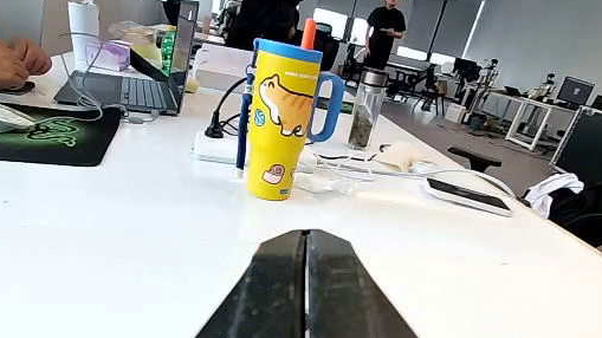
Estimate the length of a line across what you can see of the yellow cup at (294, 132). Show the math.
True size ≈ 17.0 cm
Edge pixels: (290, 192), (301, 48)
Size in pixels = √((301 - 290)² + (192 - 48)²) = 144 px
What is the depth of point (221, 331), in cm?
6.1
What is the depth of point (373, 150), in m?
0.751
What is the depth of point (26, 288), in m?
0.259
